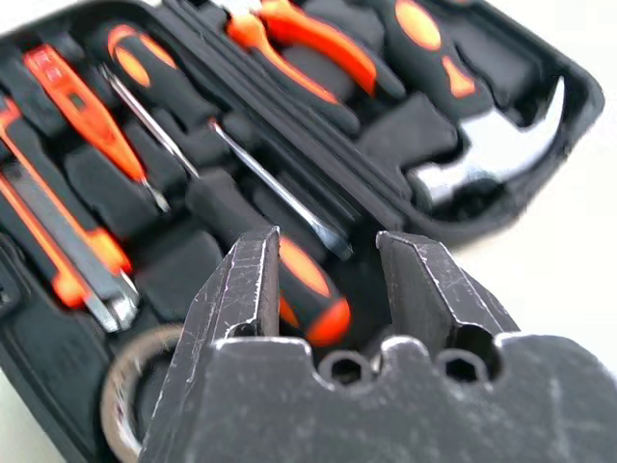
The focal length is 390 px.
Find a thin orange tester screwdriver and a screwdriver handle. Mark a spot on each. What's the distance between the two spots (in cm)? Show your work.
Thin orange tester screwdriver: pixel (71, 95), depth ≈ 18.6 cm
Screwdriver handle: pixel (420, 48), depth ≈ 20.1 cm
Gap in the image plane ≈ 17.8 cm
Depth gap = 20.1 - 18.6 = 1.5 cm
Distance = √(gap in the image plane² + depth gap²) = √(17.8² + 1.5²) = 17.9 cm
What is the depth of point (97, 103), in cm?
18.5
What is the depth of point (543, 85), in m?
0.202
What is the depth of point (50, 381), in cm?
13.5
